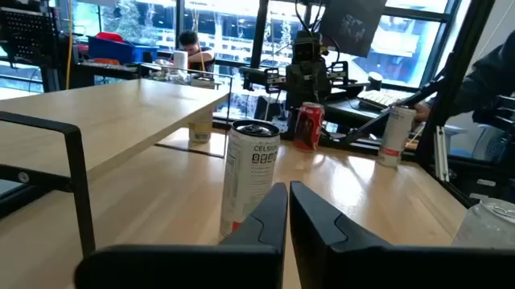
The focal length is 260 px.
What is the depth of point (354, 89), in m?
1.246
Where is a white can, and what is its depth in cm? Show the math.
Position in the image: (399, 124)
Edge pixels: (388, 165), (404, 107)
Apparent span = √((404 - 388)² + (165 - 107)²) = 60 px
Physical span ≈ 15.2 cm
Distance = focal length × physical span / apparent span = 260 × 15.2 / 60 = 65.9 cm
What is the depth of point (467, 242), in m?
0.260
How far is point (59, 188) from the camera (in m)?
0.167
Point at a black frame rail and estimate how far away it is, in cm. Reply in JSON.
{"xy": [72, 184], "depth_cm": 16.5}
